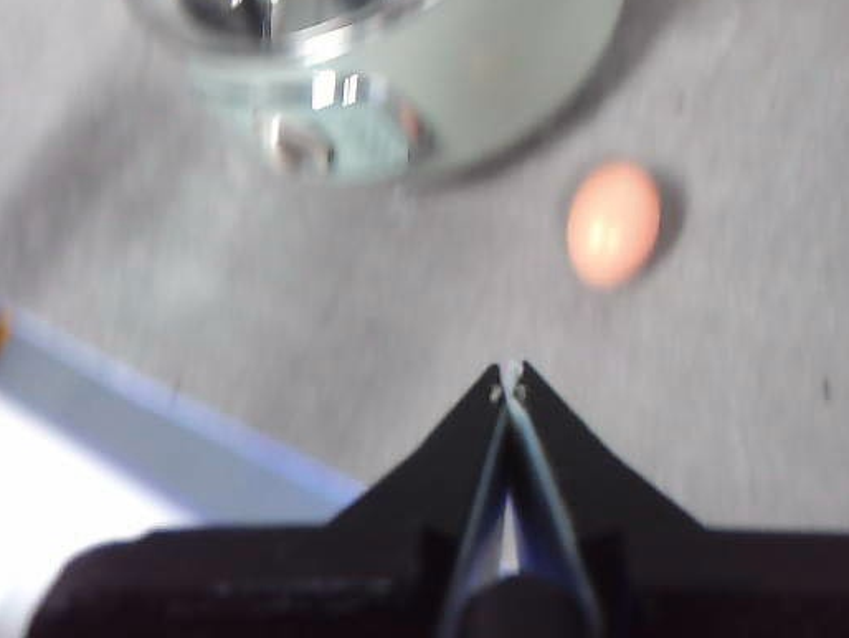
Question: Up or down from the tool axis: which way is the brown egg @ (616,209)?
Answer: Go down.

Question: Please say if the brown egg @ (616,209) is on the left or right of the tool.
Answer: Confirmed: right.

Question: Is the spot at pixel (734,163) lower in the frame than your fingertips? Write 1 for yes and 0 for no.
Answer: 0.

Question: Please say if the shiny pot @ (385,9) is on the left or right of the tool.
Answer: Confirmed: left.

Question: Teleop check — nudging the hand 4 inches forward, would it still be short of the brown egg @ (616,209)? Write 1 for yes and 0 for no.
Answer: 1

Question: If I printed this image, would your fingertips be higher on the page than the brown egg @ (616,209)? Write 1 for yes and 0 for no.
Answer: 0.

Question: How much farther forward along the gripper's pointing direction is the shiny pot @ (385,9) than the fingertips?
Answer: I'd say 20.2 centimeters.

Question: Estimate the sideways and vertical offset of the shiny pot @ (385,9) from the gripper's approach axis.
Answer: You'd move 5.0 centimeters left and 5.0 centimeters up.

